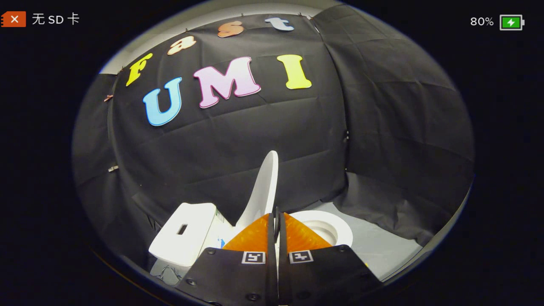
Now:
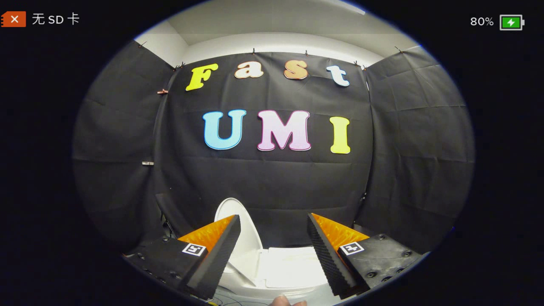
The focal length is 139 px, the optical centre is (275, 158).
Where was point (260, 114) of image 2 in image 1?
[195, 74]
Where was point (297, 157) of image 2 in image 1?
[247, 103]
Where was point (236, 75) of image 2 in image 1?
[169, 52]
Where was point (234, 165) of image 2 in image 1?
[182, 135]
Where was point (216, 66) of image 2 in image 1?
[150, 55]
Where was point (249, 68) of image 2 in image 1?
[181, 43]
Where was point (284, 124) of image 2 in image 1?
[224, 74]
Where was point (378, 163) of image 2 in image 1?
[351, 96]
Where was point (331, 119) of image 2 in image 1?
[279, 57]
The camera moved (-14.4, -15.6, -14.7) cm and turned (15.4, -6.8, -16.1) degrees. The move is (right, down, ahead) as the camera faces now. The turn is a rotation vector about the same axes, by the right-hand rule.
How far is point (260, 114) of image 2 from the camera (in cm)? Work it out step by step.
Match in image 1: (195, 74)
Lens distortion: too large to triangulate
Depth by eye ~ 93.2 cm
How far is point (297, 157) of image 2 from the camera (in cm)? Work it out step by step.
Match in image 1: (247, 103)
Lens distortion: too large to triangulate
Depth by eye ~ 94.4 cm
